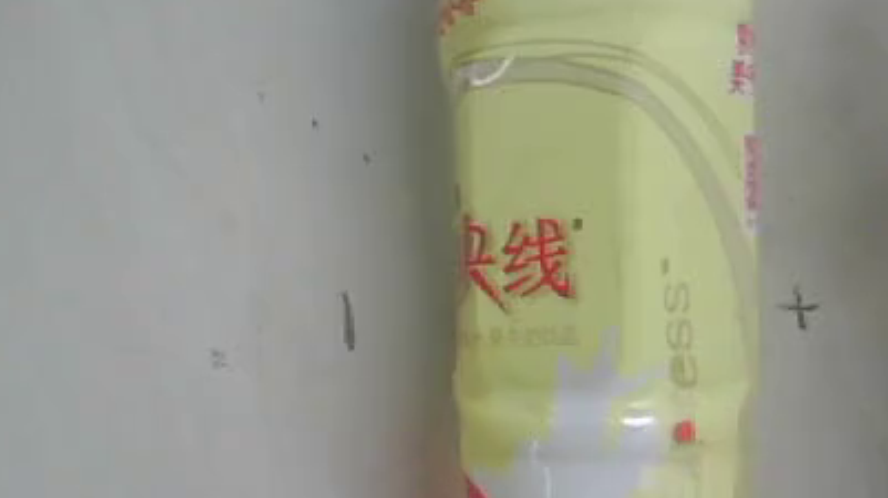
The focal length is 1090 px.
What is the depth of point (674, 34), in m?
0.21
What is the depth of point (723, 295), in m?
0.21
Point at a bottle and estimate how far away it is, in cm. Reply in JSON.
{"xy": [607, 271], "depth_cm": 20.1}
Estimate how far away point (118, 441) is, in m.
0.27
